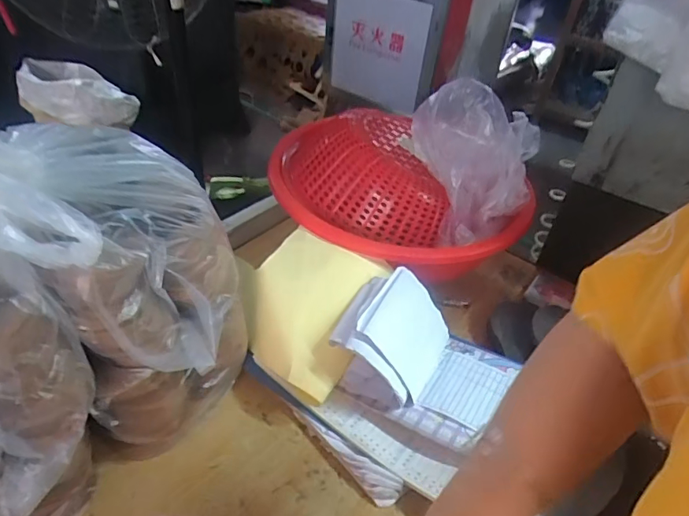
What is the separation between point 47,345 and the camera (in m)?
0.380

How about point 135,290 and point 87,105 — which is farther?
point 87,105

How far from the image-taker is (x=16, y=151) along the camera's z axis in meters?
0.411

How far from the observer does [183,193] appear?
504 mm

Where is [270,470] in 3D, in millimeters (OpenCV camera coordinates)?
(-80, 229, 529)

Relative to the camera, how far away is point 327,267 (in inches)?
24.68

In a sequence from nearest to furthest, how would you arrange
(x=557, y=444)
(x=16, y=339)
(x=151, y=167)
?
(x=557, y=444)
(x=16, y=339)
(x=151, y=167)

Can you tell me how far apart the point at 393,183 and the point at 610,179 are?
0.315 meters

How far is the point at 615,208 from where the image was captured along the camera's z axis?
77.4 cm

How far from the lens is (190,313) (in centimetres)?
52.1

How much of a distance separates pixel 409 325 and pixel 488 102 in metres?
0.386

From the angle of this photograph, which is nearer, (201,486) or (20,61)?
(201,486)

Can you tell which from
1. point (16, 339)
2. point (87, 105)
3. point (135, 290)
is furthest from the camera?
point (87, 105)

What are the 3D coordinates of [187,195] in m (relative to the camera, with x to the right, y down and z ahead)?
(-0.160, -0.064, 0.503)

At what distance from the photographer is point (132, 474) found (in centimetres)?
51.2

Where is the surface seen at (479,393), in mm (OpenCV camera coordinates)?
(155, 155, 561)

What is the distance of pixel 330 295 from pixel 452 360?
0.172 meters

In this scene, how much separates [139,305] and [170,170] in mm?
156

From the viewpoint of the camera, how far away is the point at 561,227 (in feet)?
2.632

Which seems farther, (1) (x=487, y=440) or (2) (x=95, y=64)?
(2) (x=95, y=64)

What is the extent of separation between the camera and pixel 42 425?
0.388 metres

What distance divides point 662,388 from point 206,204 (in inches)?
16.51

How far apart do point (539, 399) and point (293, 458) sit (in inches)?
12.49
